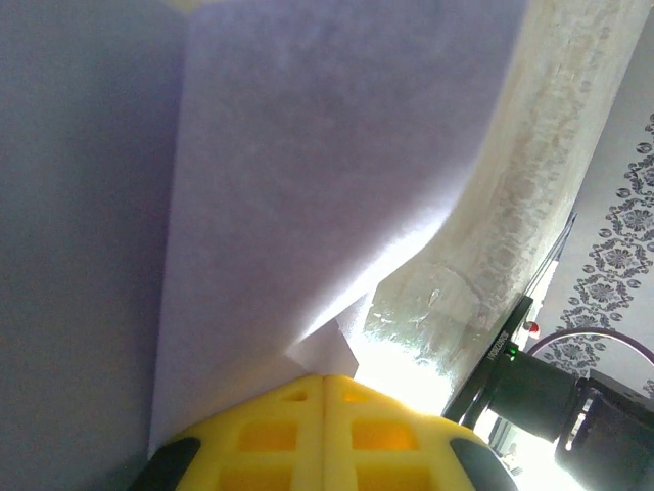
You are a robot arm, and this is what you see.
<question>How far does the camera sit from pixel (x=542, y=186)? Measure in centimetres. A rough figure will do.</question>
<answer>About 26 centimetres.</answer>
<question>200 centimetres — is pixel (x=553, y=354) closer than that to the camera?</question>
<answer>Yes.</answer>
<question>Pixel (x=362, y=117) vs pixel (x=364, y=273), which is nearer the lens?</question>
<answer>Pixel (x=362, y=117).</answer>
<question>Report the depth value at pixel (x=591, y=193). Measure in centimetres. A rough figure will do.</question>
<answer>About 53 centimetres.</answer>
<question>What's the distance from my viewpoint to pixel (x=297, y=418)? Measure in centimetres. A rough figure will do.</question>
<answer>About 7 centimetres.</answer>
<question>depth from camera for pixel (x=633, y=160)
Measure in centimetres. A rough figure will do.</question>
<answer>About 49 centimetres.</answer>
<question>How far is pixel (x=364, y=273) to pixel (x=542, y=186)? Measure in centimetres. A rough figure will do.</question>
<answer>About 21 centimetres.</answer>
